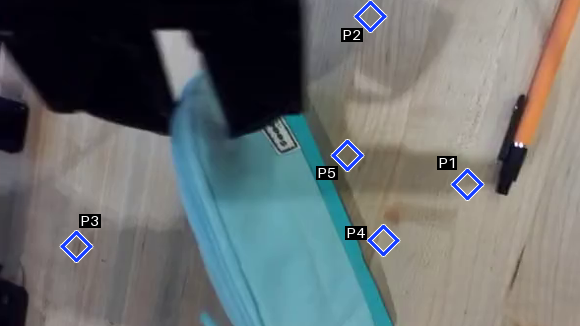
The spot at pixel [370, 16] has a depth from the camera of 248mm.
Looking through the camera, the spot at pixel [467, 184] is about 243mm away.
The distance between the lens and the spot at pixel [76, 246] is 316mm.
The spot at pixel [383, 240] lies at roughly 258mm from the camera.
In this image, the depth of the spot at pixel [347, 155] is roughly 259mm.
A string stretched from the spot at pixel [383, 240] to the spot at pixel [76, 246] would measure 263mm.
